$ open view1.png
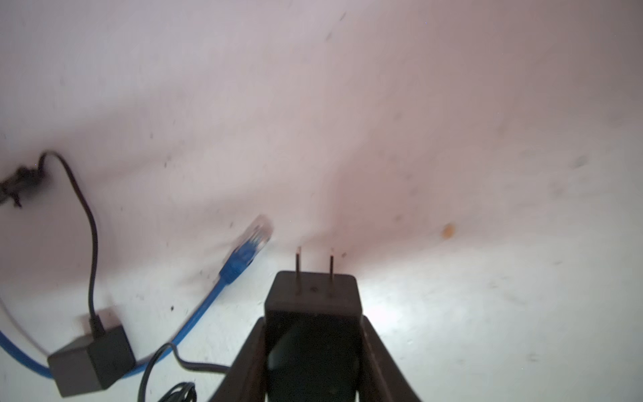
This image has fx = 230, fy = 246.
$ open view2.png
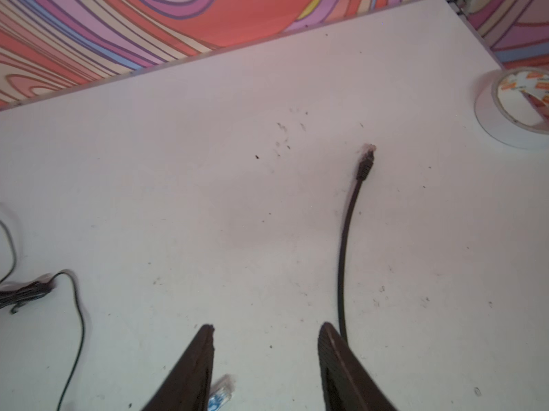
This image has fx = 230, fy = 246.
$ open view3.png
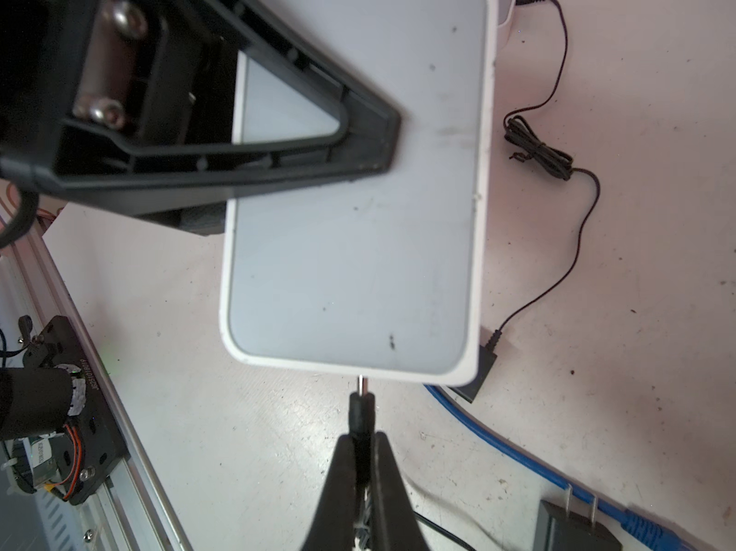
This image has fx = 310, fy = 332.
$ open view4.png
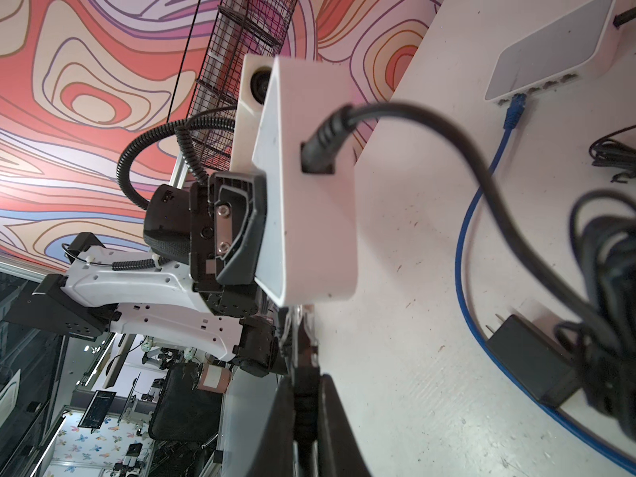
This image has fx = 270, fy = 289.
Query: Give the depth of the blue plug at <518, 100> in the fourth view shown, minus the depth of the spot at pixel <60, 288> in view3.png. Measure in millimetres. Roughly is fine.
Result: -91 millimeters
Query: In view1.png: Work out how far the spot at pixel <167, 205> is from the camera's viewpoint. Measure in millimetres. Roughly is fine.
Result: 162 millimeters
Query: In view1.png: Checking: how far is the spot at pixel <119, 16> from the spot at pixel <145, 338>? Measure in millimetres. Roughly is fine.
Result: 224 millimeters
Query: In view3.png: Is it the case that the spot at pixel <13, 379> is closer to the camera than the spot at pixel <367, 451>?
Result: No
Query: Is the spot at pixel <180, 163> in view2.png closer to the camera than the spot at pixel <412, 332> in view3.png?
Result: No
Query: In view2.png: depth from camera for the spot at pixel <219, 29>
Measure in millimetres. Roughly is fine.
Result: 361 millimeters
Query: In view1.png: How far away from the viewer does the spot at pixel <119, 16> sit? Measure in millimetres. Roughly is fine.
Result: 154 millimeters
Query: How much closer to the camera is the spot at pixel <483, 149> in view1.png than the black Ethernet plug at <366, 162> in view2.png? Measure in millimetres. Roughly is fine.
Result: 155 millimeters
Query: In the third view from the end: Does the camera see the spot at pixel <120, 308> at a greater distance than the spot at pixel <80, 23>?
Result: No
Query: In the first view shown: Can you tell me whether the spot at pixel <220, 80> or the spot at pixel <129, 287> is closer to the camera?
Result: The spot at pixel <220, 80>
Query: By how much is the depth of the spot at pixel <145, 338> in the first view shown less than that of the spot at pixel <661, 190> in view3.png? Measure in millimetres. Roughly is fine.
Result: 41 millimeters
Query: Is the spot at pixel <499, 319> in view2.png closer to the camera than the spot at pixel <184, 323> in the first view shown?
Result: No
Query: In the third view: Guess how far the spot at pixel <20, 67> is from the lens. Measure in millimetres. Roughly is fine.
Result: 67 millimeters
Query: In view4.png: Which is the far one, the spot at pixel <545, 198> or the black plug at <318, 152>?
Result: The spot at pixel <545, 198>
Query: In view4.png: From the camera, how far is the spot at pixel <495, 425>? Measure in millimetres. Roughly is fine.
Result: 230 millimeters
